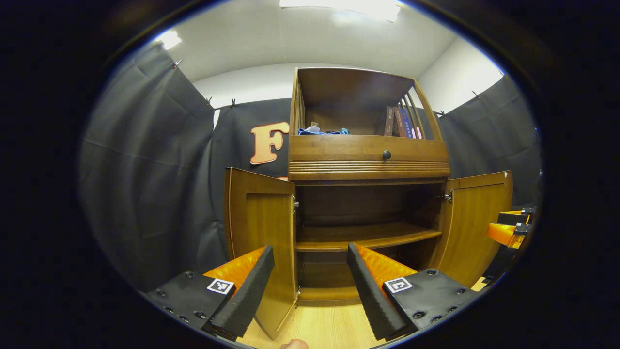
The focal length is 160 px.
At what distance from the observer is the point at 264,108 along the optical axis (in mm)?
1105

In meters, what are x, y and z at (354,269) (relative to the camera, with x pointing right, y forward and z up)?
(0.040, 0.110, -0.093)

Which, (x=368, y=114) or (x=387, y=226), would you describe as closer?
(x=387, y=226)

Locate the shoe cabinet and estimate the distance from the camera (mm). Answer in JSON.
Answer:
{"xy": [368, 167], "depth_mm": 430}

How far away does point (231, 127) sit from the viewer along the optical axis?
1.06 meters

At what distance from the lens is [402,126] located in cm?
64.8

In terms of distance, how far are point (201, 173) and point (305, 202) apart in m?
0.72

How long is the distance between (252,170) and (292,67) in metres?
2.07

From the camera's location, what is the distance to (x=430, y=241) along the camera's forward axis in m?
0.45

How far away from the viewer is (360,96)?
0.76m

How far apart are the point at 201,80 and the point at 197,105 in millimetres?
2298

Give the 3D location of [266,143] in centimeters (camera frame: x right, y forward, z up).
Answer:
(-29.6, 101.1, 26.0)

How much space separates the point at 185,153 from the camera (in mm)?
707

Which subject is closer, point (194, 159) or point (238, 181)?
point (238, 181)

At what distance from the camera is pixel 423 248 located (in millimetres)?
486

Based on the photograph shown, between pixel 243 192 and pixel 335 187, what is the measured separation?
24.76 inches

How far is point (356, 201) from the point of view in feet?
2.51

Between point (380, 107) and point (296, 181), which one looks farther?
point (380, 107)
